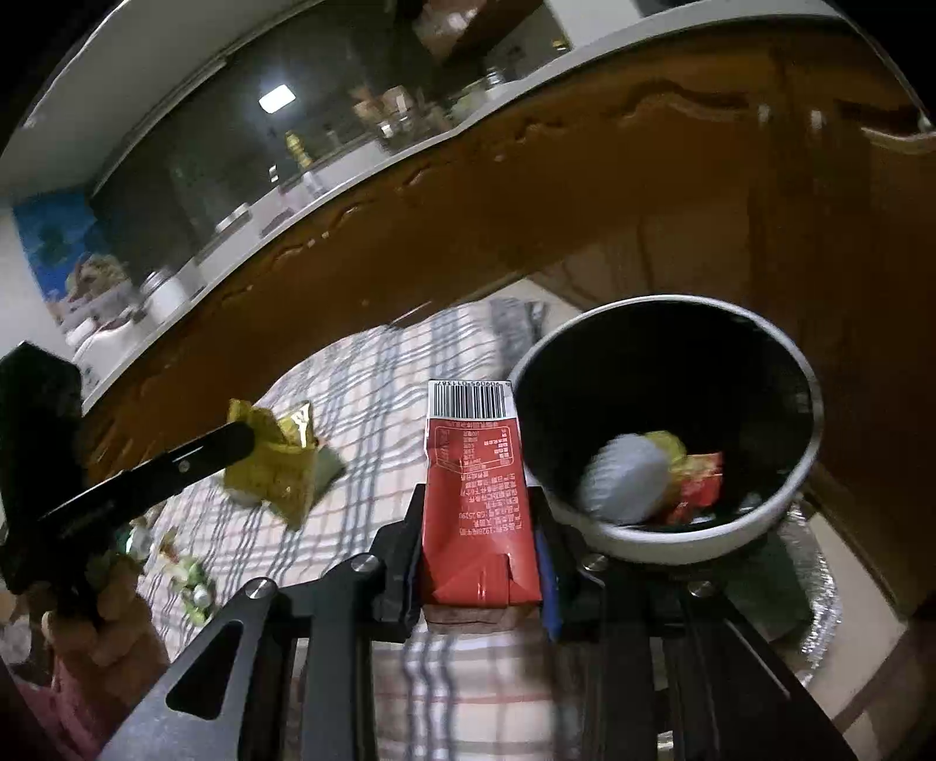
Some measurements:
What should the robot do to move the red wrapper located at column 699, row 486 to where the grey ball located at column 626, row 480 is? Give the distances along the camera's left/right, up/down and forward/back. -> Left: 78 millimetres; up: 12 millimetres; back: 6 millimetres.
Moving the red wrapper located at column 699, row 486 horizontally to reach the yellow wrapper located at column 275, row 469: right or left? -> Left.
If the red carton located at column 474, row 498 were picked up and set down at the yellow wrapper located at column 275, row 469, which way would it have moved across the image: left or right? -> Left.
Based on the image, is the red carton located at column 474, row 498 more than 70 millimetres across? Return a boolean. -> False
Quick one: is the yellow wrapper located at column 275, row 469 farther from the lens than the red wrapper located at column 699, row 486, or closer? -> Closer.
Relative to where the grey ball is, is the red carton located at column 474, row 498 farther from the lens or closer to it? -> Closer.
